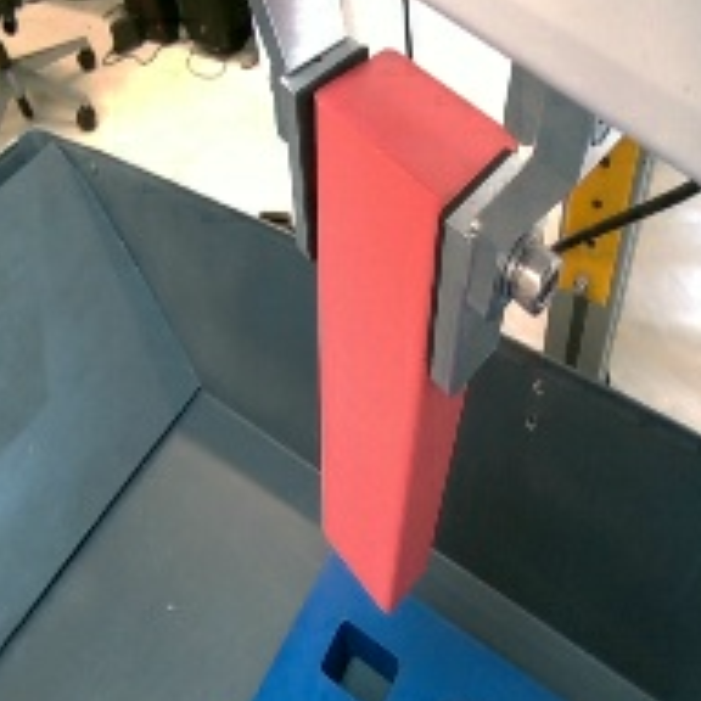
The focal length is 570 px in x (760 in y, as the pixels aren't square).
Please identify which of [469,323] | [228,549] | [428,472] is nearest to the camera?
[469,323]

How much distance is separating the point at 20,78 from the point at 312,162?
2.532 metres

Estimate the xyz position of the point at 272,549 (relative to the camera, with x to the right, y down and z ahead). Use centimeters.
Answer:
(-6.2, 11.8, 44.3)

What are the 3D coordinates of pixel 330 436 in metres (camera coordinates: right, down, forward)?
(-0.007, 0.022, 0.192)

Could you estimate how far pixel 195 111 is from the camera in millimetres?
2170

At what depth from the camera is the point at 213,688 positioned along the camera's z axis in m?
0.393

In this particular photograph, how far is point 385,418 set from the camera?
0.162m

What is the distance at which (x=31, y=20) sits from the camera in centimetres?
276.2

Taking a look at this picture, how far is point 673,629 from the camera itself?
328mm

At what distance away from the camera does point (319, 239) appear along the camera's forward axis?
0.483 ft

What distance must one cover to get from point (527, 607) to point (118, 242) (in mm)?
416

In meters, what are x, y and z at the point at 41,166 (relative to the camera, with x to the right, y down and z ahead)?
(-0.267, -0.119, 0.505)

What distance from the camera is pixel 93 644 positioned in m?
0.422

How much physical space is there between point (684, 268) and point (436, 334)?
0.967ft

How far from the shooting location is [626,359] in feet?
1.288

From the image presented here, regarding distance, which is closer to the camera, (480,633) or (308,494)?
(480,633)

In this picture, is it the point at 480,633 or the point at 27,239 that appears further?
the point at 27,239

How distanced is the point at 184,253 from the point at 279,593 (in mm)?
221

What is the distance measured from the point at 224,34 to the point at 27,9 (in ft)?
4.057

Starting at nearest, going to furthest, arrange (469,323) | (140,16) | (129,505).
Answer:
1. (469,323)
2. (129,505)
3. (140,16)

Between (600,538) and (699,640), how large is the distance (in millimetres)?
70

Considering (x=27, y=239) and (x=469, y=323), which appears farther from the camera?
(x=27, y=239)

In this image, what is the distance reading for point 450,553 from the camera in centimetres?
41.7
